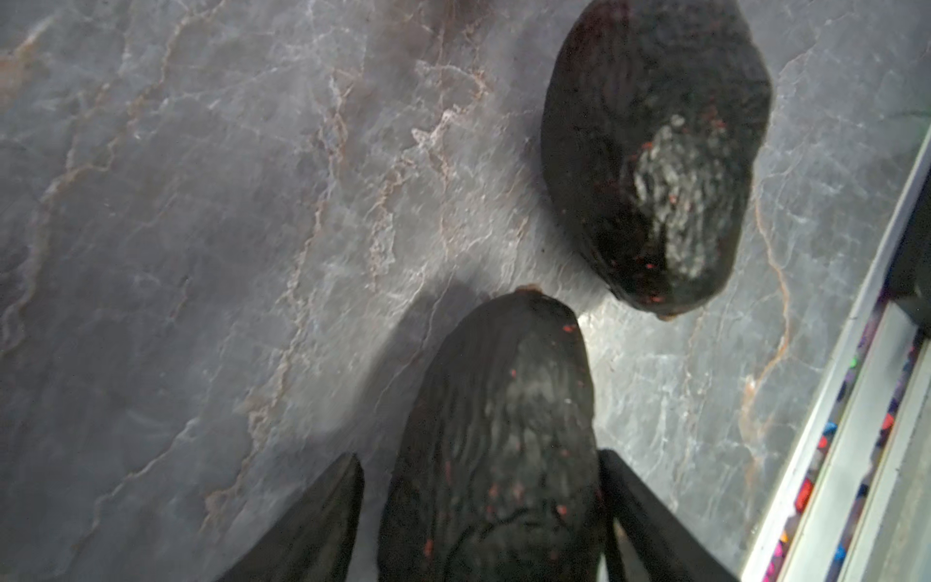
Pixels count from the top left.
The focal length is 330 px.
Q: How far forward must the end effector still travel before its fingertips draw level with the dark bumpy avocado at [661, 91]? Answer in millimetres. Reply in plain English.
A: Projected onto the approach axis, the distance from the fingertips to the dark bumpy avocado at [661, 91] comes to 31 millimetres.
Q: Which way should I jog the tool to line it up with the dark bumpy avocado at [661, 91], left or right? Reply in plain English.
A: To grasp the dark bumpy avocado at [661, 91], the jaws have to slide right.
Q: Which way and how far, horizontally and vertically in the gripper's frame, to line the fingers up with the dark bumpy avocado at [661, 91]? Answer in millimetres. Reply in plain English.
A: To line the gripper up with the dark bumpy avocado at [661, 91] in its own frame, it should move 49 millimetres to the right and 92 millimetres up.
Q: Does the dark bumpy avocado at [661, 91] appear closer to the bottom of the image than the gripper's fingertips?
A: No.
